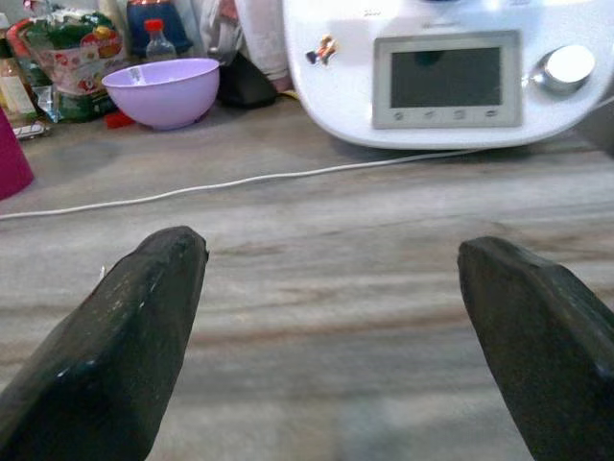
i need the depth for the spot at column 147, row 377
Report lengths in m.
approximately 0.067m
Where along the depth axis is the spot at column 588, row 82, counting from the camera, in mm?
approximately 298mm
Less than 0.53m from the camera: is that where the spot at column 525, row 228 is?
yes
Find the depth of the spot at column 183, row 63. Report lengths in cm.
approximately 51.9cm
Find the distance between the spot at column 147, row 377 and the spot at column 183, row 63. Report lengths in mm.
approximately 529mm
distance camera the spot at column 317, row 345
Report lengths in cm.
approximately 18.8cm
